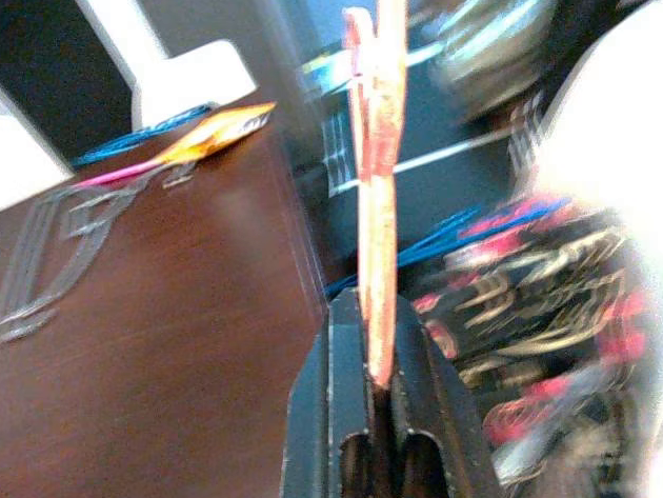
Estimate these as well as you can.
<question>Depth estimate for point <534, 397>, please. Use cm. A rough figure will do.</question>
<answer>Around 27 centimetres.</answer>
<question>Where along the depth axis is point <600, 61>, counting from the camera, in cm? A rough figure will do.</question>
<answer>Point <600, 61> sits about 33 centimetres away.</answer>
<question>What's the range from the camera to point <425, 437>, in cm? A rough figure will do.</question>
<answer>Looks like 6 centimetres.</answer>
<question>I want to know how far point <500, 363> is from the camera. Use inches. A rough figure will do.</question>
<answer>I'd say 11 inches.</answer>
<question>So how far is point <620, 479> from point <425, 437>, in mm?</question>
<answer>My estimate is 260 millimetres.</answer>
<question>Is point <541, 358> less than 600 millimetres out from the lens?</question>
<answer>Yes.</answer>
